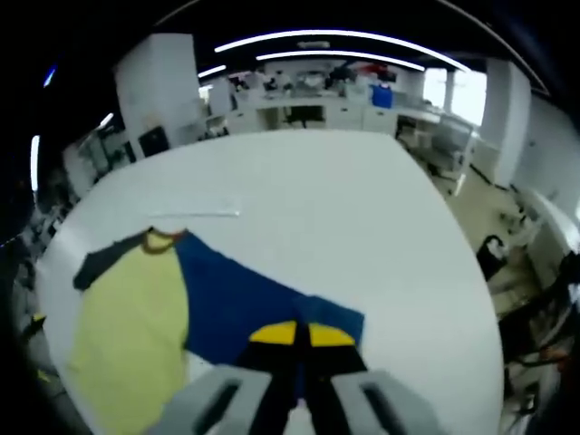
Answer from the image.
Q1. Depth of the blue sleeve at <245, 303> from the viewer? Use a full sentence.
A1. Looking through the camera, the blue sleeve at <245, 303> is about 0.222 m away.

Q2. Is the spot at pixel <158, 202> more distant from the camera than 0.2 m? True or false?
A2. True

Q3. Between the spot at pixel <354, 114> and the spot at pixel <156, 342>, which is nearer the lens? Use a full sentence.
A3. Between the spot at pixel <156, 342> and the spot at pixel <354, 114>, the one that comes first in depth is the spot at pixel <156, 342>.

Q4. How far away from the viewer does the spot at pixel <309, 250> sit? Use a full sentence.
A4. The distance between the lens and the spot at pixel <309, 250> is 0.281 m.

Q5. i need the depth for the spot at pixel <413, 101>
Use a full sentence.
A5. Relative to the camera, the spot at pixel <413, 101> sits at a depth of 3.169 m.

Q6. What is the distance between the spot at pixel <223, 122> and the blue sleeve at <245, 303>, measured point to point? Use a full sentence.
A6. A string stretched from the spot at pixel <223, 122> to the blue sleeve at <245, 303> would measure 3.211 m.

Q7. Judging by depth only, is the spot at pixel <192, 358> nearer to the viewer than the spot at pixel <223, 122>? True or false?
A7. True

